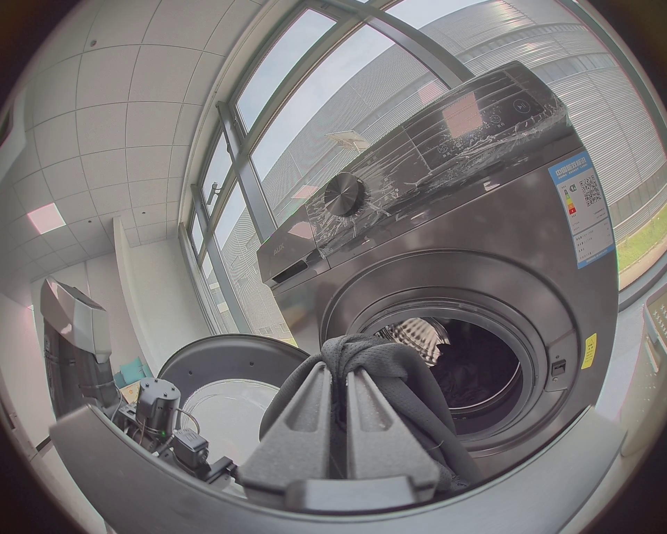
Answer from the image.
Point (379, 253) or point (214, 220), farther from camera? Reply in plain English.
For point (379, 253) versus point (214, 220), the deeper object is point (214, 220).

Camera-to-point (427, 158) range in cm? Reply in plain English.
From where the picture was taken, point (427, 158) is about 16.3 cm away.

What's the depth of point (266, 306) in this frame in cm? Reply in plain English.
Point (266, 306) is at a depth of 180.8 cm.

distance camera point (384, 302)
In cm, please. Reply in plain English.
Point (384, 302) is at a depth of 25.9 cm.

